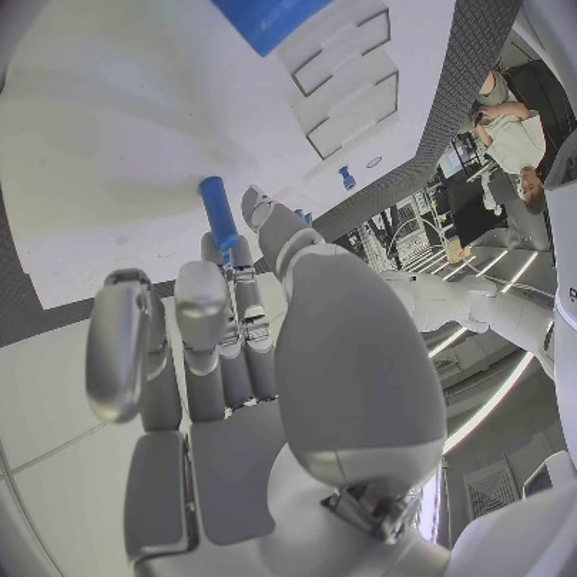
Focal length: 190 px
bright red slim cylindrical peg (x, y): Not in frame.
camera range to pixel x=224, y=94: 7.7cm.
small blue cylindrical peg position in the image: x=218, y=210
